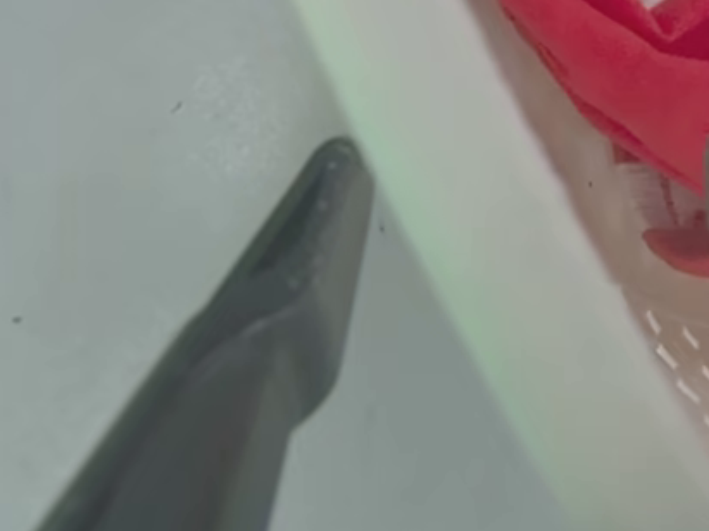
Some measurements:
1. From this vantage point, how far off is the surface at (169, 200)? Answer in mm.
246 mm.
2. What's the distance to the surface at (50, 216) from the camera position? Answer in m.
0.249 m.
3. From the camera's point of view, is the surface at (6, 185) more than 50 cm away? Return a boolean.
False
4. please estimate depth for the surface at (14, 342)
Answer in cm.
25.4 cm.
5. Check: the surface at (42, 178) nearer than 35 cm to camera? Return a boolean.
True
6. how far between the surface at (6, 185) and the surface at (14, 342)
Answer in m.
0.041 m.
